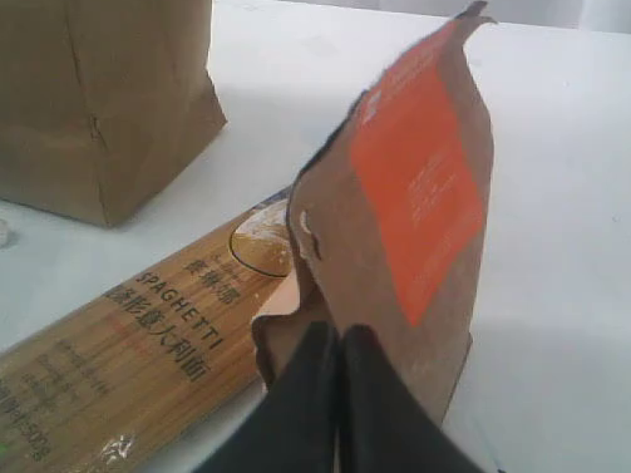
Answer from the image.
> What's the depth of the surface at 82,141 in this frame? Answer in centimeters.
About 35.6 cm.
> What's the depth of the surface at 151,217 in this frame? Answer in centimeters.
About 41.7 cm.
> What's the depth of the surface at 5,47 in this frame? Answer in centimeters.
About 29.3 cm.
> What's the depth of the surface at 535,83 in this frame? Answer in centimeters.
About 54.5 cm.
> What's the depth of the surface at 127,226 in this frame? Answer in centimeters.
About 41.1 cm.
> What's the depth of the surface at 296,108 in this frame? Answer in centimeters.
About 53.2 cm.
